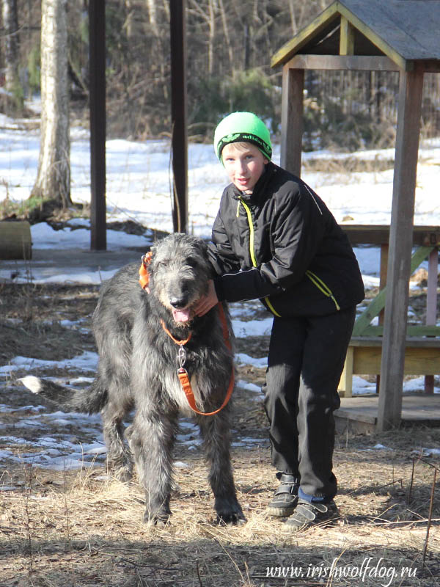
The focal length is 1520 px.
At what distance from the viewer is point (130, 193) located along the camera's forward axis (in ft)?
99.0

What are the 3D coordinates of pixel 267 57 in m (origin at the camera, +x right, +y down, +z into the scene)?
(1.58, -7.86, 50.62)

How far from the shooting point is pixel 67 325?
49.3 ft

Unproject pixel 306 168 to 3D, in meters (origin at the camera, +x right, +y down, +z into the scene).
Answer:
(1.88, -2.70, 32.78)

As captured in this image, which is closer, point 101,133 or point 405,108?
point 405,108

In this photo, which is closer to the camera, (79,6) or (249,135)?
(249,135)

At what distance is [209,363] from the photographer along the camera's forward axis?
689 centimetres

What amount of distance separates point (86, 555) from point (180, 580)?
0.65 meters

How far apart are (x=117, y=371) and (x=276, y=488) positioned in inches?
43.2

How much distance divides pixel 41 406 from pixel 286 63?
3052 mm

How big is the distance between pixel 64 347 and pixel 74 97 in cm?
3639

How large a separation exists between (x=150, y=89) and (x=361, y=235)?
3580cm

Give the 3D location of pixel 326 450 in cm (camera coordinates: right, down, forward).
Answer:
(49, 72, 696)

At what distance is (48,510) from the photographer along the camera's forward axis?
7.32 m

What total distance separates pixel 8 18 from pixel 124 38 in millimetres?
8490

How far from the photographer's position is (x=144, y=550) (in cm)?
634

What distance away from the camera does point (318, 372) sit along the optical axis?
6.82m

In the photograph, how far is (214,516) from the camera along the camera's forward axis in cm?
730

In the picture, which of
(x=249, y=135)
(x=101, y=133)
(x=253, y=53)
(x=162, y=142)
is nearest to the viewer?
(x=249, y=135)

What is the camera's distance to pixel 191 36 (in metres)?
52.0

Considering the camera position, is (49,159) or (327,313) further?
(49,159)

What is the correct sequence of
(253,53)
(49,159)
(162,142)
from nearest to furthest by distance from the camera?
(49,159)
(162,142)
(253,53)

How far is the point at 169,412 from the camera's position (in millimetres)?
7152
